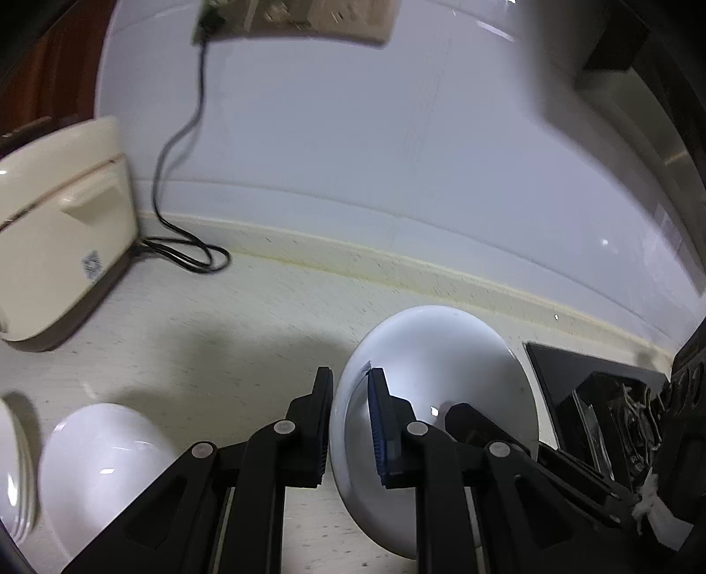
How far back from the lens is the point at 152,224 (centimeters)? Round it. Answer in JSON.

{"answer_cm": 34}

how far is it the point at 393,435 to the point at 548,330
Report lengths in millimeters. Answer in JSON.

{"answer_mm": 467}

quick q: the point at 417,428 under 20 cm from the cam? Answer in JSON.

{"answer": true}

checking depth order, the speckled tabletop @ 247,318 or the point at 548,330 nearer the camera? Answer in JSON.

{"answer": "speckled tabletop @ 247,318"}

